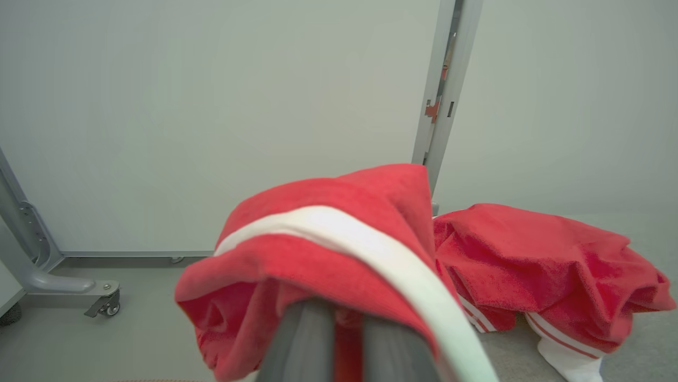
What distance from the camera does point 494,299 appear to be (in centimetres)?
22.5

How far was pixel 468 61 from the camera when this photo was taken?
1.834 feet

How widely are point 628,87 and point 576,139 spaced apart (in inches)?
6.35

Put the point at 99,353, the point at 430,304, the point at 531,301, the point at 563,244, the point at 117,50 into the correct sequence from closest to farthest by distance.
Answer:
the point at 430,304 → the point at 531,301 → the point at 563,244 → the point at 117,50 → the point at 99,353

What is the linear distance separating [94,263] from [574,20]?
138.1 centimetres

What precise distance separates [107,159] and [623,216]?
41.54 inches

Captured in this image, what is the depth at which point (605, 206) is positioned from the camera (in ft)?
2.485

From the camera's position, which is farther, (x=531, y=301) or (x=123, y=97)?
(x=123, y=97)

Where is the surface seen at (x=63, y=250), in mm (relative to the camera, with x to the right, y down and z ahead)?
(-756, 164, 687)

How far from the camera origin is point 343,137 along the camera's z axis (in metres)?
0.613

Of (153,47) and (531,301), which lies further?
(153,47)

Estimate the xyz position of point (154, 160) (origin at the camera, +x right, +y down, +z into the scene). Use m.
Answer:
(-0.424, -0.069, 0.596)

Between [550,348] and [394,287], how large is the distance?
254mm

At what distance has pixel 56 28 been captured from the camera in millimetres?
453

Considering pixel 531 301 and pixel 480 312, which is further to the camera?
pixel 480 312

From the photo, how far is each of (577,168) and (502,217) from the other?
616 millimetres

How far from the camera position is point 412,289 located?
64mm

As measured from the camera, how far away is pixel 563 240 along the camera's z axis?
0.807ft

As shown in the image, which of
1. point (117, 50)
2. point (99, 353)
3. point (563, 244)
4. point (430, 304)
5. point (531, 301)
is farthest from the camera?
point (99, 353)

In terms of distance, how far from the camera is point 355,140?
618mm

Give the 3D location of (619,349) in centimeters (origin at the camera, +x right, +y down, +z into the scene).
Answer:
(25.8, 14.6, 22.5)

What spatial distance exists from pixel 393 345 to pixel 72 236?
0.949m

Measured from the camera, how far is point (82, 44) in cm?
47.2
